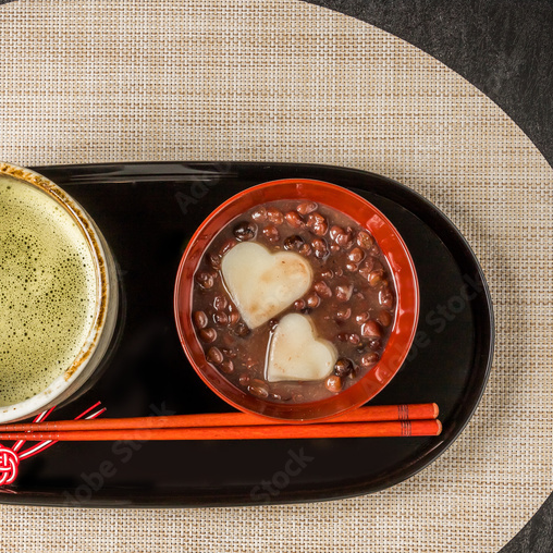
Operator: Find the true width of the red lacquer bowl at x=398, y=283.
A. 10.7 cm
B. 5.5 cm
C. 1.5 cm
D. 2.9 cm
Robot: A.
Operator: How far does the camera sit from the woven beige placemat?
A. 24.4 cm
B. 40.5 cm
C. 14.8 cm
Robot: B.
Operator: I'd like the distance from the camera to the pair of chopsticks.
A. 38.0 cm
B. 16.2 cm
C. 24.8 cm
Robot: A.
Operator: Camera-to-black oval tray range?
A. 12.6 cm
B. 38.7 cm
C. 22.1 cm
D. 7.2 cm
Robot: B.
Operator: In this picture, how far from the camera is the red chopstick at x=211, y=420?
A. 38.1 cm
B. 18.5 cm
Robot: A.
